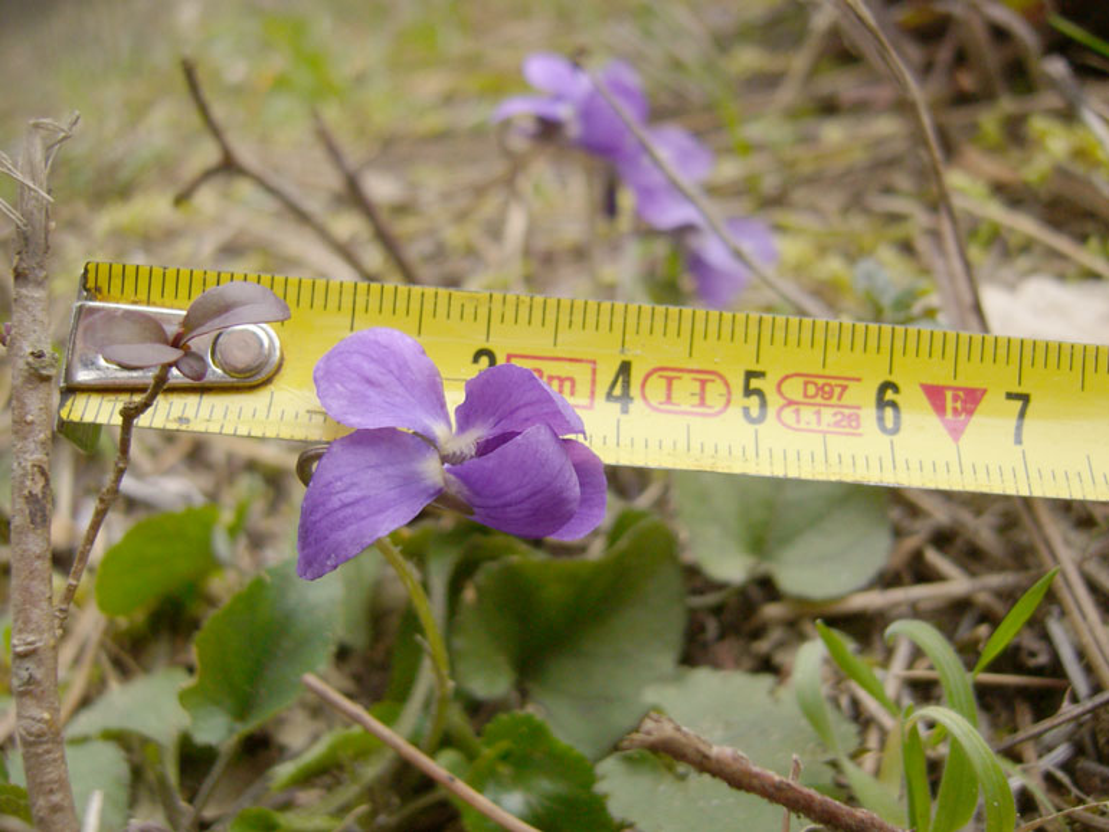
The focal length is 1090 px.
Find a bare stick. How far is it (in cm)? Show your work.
Position in the image: (110, 488)
Opposite edges: (58, 626), (164, 364)
Apparent span = √((164 − 58)² + (626 − 364)²) = 283 px
Physical span ≈ 1.9 cm
Distance = focal length × physical span / apparent span = 1090 × 1.9 / 283 = 7.3 cm
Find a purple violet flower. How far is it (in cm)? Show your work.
Position in the image: (438, 455)
Opposite edges: (331, 446), (602, 464)
Apparent span = √((602 − 331)² + (464 − 446)²) = 272 px
Physical span ≈ 2.0 cm
Distance = focal length × physical span / apparent span = 1090 × 2.0 / 272 = 8.0 cm
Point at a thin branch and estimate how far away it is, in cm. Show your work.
Position in the image: (38, 505)
Opposite edges: (32, 131), (43, 828)
Apparent span = √((43 − 32)² + (828 − 131)²) = 697 px
Physical span ≈ 4.7 cm
Distance = focal length × physical span / apparent span = 1090 × 4.7 / 697 = 7.4 cm
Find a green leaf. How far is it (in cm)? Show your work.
Position in the image: (578, 632)
Opposite edges: (460, 675), (681, 595)
Apparent span = √((681 − 460)² + (675 − 595)²) = 235 px
Physical span ≈ 2.1 cm
Distance = focal length × physical span / apparent span = 1090 × 2.1 / 235 = 9.7 cm
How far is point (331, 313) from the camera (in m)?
0.10
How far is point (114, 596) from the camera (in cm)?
10.0
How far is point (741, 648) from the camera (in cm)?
10.4
